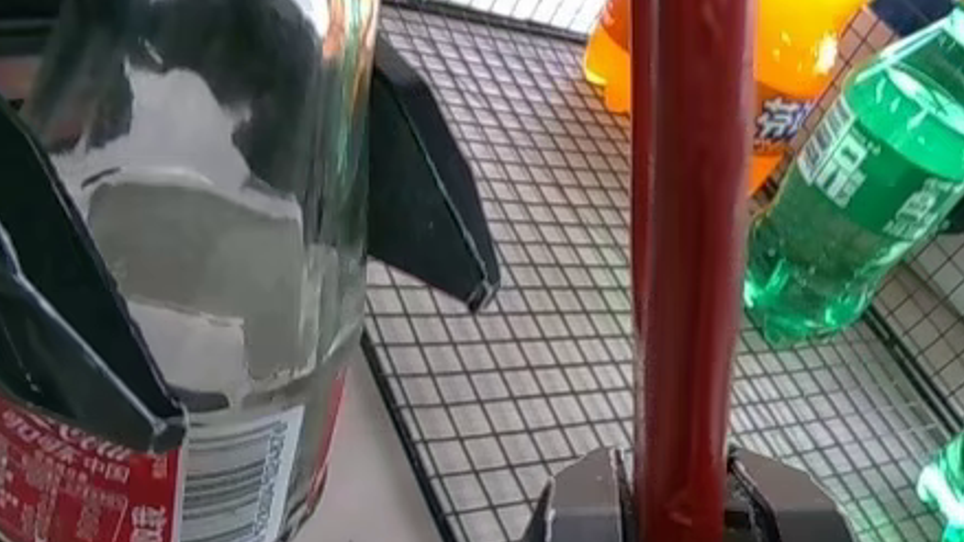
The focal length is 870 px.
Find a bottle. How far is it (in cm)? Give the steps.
Location: (910, 128)
Opposite edges: (832, 105), (955, 201)
Apparent size = √((955 - 832)² + (201 - 105)²) = 156 px
Actual size ≈ 5.3 cm
Depth = focal length · actual size / apparent size = 870 · 5.3 / 156 = 29.6 cm
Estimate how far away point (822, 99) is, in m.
0.37
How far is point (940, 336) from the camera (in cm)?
42.0
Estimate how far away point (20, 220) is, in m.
0.08
